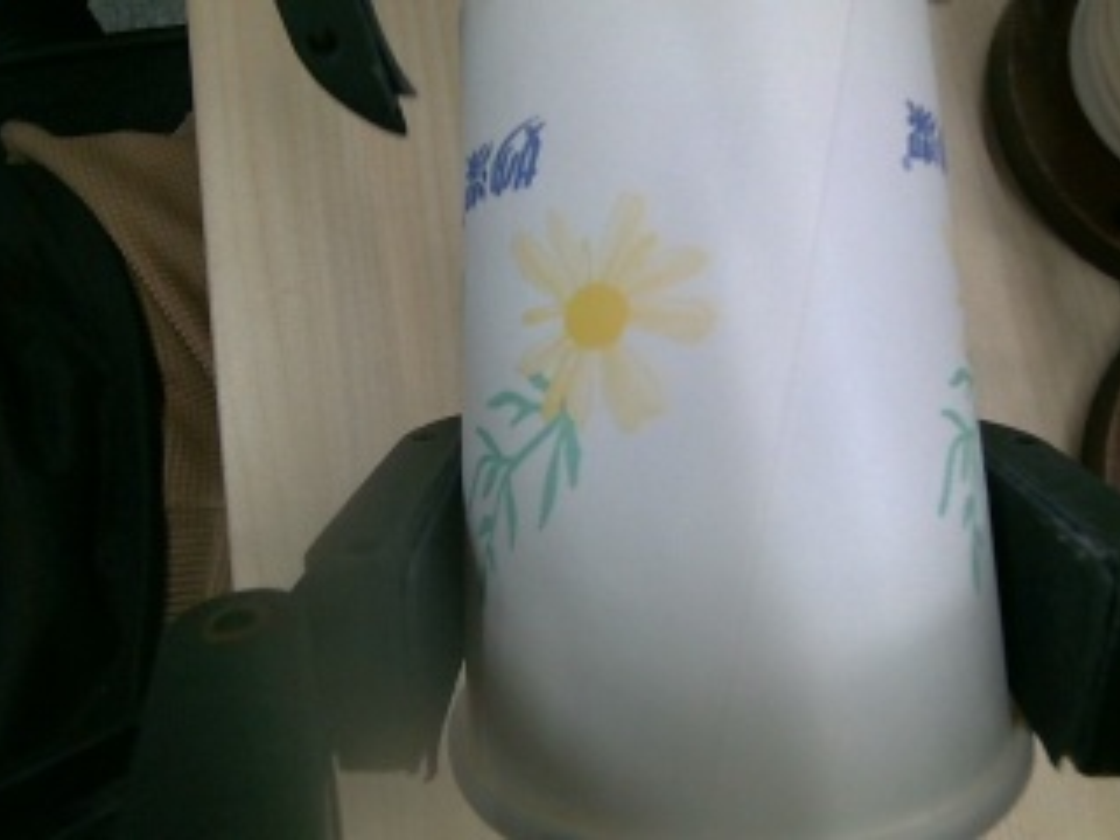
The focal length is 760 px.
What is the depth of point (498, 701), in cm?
6.4
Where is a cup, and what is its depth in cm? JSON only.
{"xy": [712, 439], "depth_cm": 5.5}
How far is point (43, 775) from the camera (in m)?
0.205
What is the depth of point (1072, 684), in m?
0.065
